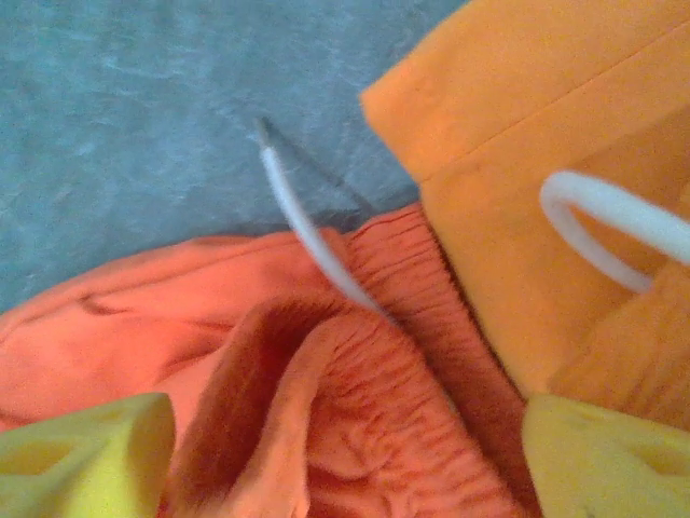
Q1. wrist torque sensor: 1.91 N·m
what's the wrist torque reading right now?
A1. 1.91 N·m

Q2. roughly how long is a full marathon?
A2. about 42 kilometres

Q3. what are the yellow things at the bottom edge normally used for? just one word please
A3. gripping

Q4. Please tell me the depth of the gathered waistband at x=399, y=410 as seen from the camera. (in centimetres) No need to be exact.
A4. 14 centimetres

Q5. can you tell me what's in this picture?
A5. two yellow gripper fingers are over some red-orange and orange fabric with white cords, lying on a blue-grey surface.

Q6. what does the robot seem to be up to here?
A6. it looks like it's handling or sorting some clothes.

